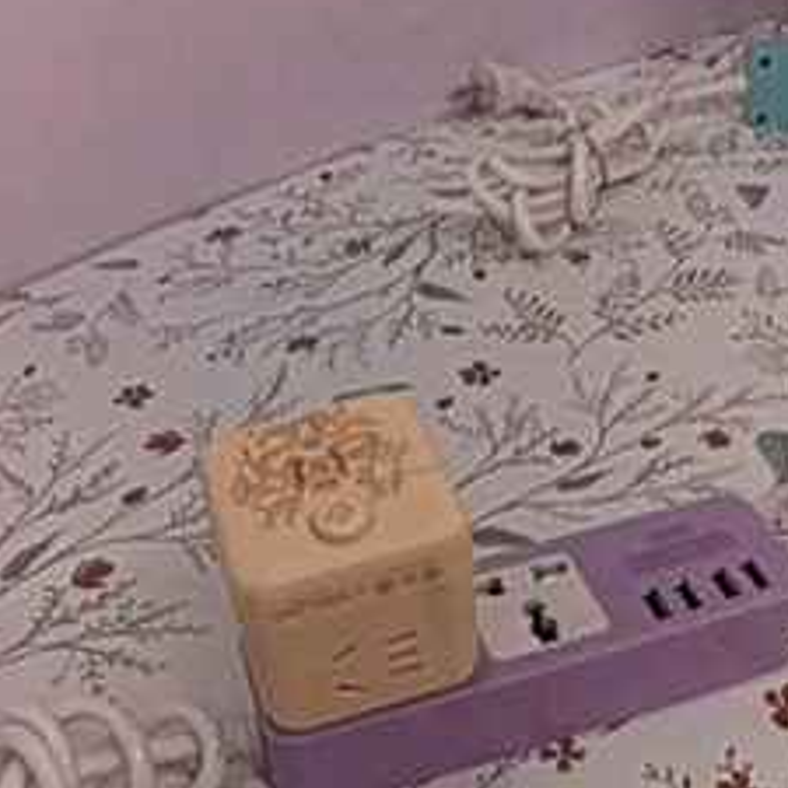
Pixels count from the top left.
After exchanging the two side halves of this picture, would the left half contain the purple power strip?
Yes
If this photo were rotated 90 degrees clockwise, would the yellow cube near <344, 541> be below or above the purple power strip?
Above
